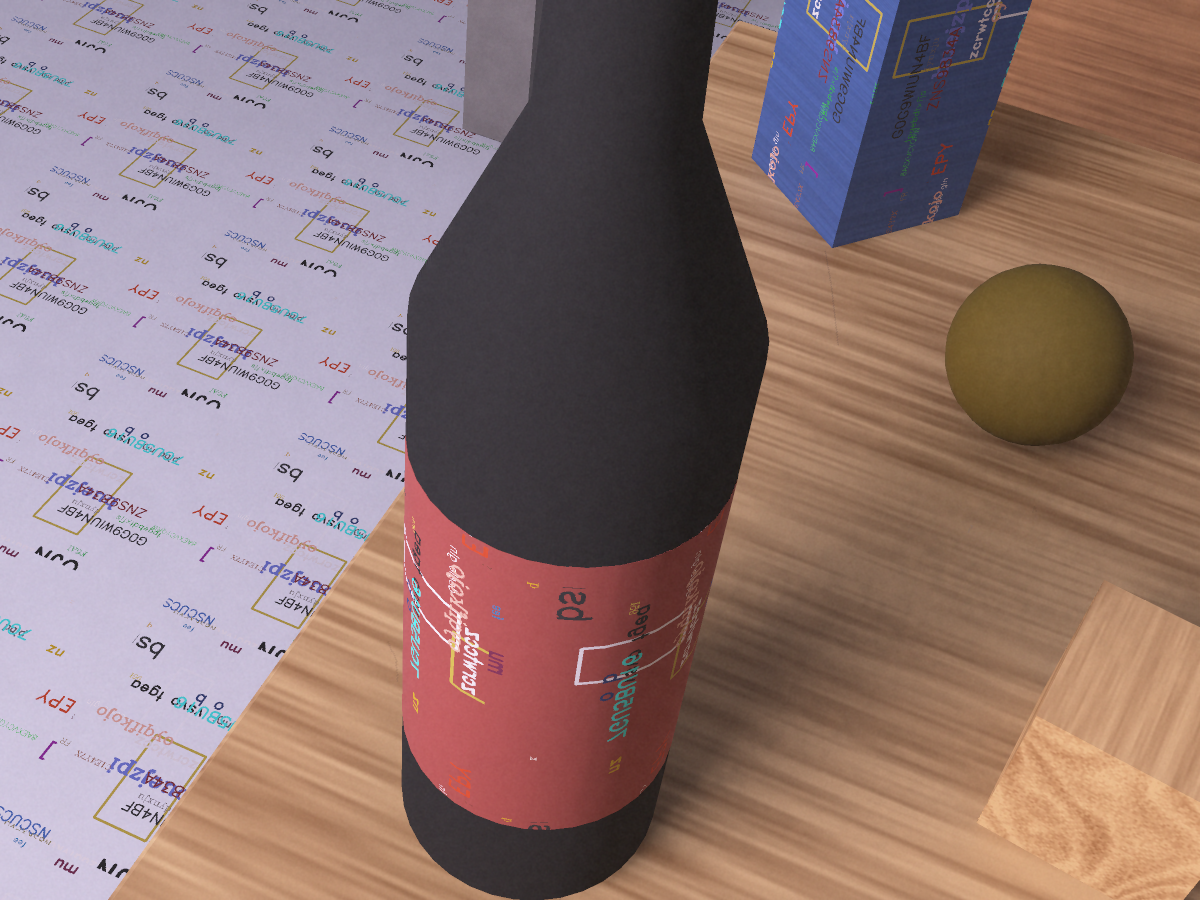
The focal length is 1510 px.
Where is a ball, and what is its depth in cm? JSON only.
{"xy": [1039, 354], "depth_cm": 52.5}
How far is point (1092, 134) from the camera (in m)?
0.72
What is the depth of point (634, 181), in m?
0.27
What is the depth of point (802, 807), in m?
0.46
